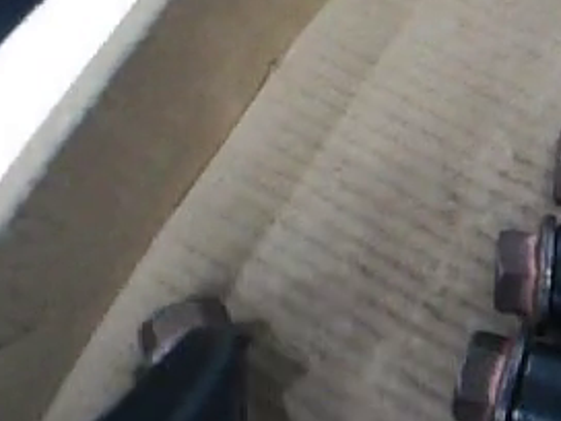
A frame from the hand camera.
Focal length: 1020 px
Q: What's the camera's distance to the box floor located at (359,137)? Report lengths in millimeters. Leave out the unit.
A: 197
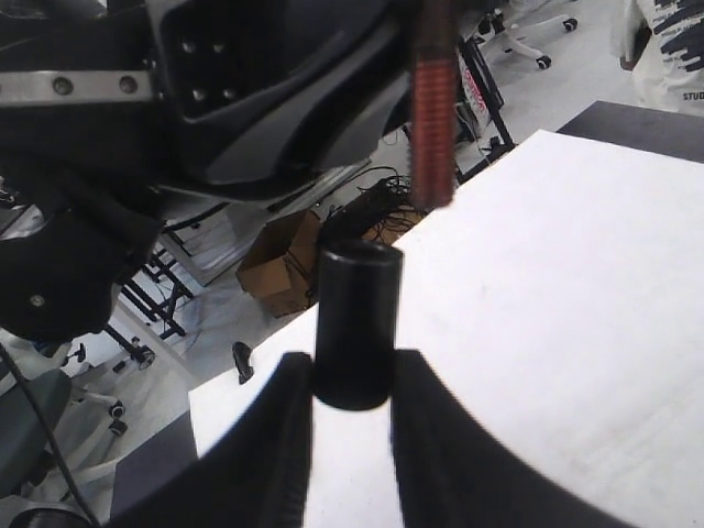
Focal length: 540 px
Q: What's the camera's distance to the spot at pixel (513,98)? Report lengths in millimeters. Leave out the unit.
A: 2597
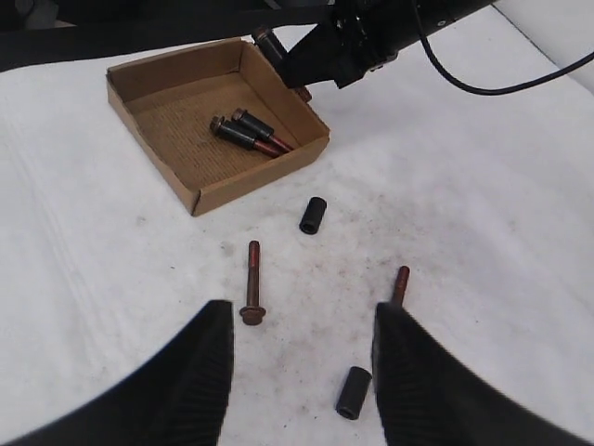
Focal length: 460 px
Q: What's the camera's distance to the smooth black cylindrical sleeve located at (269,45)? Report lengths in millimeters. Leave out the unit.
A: 384
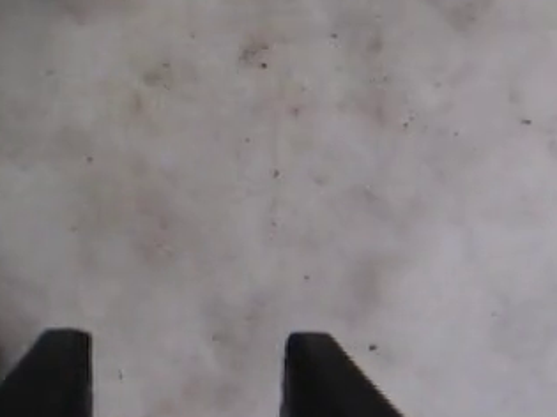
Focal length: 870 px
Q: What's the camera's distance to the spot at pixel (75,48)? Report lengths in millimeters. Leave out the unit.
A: 181
